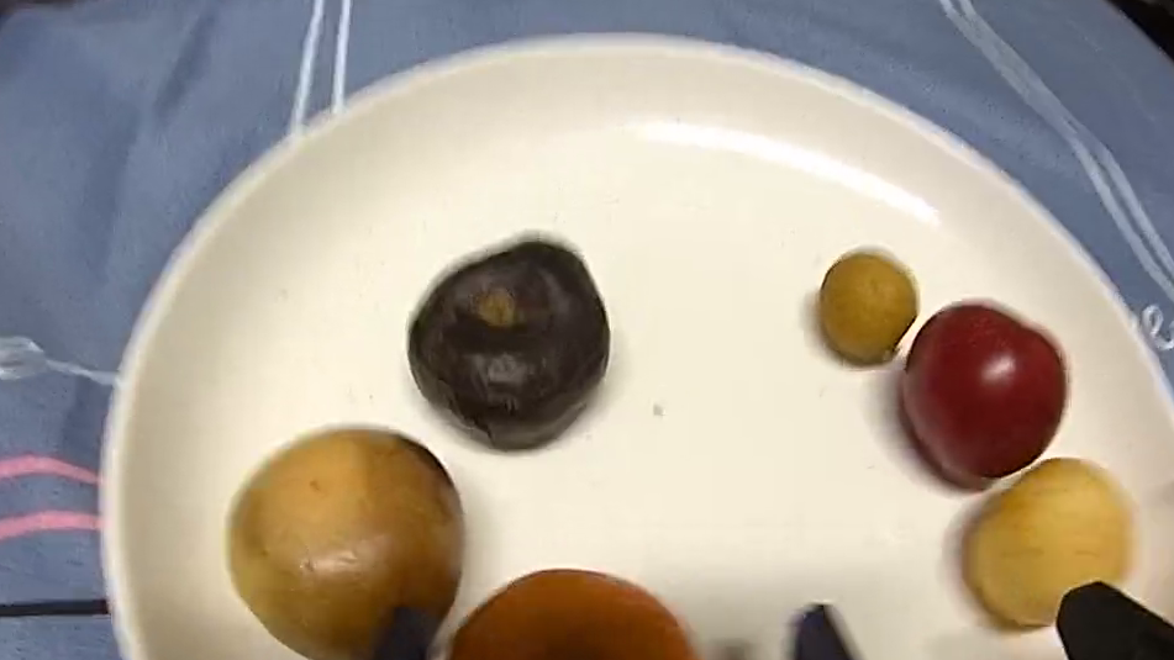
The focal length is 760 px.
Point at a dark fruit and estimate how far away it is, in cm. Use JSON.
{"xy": [506, 346], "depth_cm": 15.4}
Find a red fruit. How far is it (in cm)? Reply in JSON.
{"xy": [982, 394], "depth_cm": 15.1}
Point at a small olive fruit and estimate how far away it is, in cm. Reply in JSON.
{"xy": [870, 309], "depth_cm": 17.8}
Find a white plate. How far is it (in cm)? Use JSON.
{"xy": [731, 132], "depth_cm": 21.8}
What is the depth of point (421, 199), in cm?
19.4
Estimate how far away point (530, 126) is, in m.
0.207
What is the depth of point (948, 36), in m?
0.303
